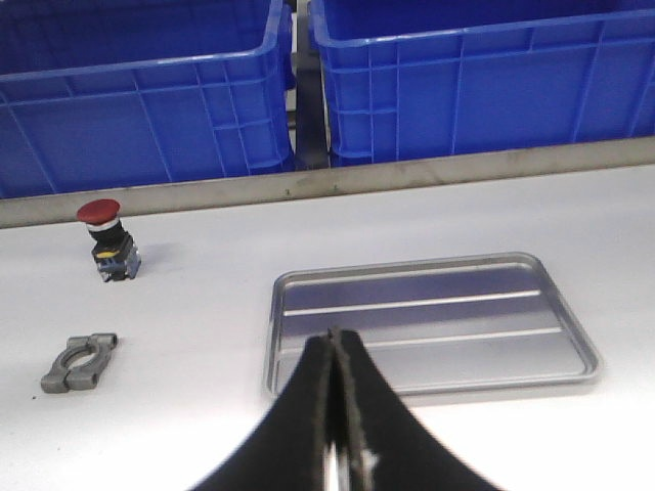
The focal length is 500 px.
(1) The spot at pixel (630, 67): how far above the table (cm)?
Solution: 11.8 centimeters
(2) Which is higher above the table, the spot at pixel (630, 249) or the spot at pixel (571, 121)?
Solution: the spot at pixel (571, 121)
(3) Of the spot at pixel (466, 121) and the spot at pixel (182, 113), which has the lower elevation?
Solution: the spot at pixel (466, 121)
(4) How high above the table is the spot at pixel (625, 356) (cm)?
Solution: 0.0 centimeters
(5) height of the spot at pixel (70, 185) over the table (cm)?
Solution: 4.2 centimeters
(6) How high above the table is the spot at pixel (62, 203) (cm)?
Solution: 2.4 centimeters
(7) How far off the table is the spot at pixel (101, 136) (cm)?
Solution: 10.1 centimeters
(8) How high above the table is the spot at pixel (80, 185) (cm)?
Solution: 4.1 centimeters
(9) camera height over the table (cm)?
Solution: 28.9 centimeters
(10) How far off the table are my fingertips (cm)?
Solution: 19.9 centimeters
